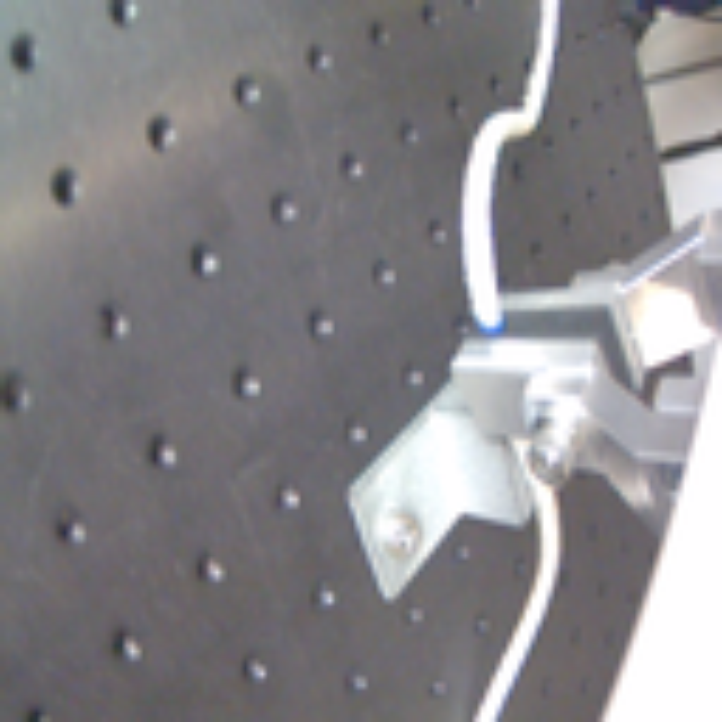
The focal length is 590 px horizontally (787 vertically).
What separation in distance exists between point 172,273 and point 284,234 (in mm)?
31

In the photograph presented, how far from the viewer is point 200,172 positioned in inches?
5.14

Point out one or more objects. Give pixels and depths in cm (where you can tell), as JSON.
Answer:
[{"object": "fixture", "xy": [437, 482], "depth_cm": 17.3}, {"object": "cable", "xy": [487, 200]}]

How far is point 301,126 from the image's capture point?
148 millimetres

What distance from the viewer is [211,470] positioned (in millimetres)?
133

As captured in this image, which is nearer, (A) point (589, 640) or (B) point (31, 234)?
(B) point (31, 234)

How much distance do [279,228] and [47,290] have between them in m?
0.057

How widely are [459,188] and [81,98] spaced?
0.116 m

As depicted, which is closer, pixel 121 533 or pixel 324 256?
pixel 121 533

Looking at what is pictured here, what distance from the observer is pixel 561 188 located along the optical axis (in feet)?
0.724

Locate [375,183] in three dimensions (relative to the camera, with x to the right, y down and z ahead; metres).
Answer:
(0.005, -0.037, 0.162)

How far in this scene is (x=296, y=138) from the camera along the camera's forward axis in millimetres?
147

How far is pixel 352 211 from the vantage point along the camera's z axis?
15.7cm

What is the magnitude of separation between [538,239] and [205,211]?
5.08 inches

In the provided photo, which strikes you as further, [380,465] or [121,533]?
[380,465]

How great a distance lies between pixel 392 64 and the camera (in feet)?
0.546

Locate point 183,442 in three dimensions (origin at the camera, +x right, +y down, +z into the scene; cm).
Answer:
(-3.9, 1.4, 12.8)

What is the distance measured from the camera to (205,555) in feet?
0.433
